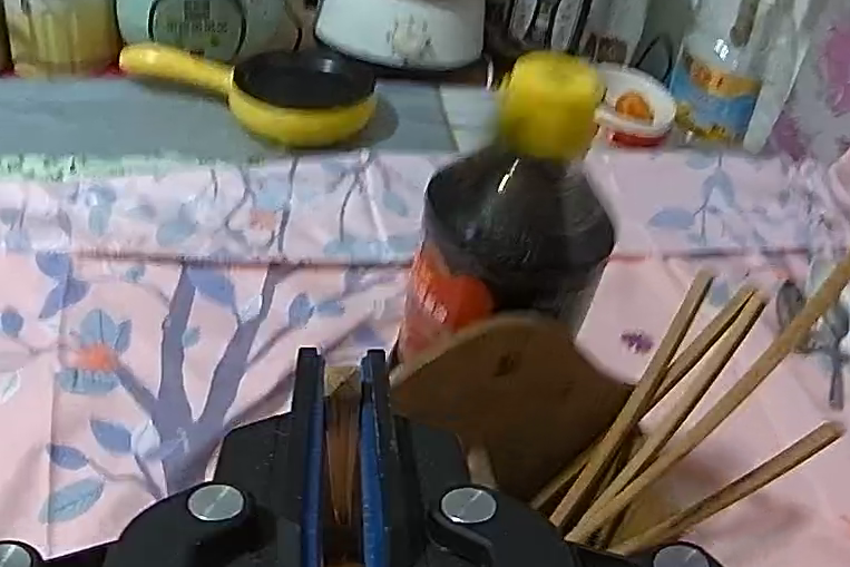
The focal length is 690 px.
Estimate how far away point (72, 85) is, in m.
0.758
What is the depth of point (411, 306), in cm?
26.9
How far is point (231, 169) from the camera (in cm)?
60.1
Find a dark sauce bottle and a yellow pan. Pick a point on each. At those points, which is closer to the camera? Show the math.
Dark sauce bottle: pixel (520, 231), depth ≈ 23.3 cm
Yellow pan: pixel (298, 100), depth ≈ 67.7 cm
Depths: 23.3 < 67.7
Closer: dark sauce bottle
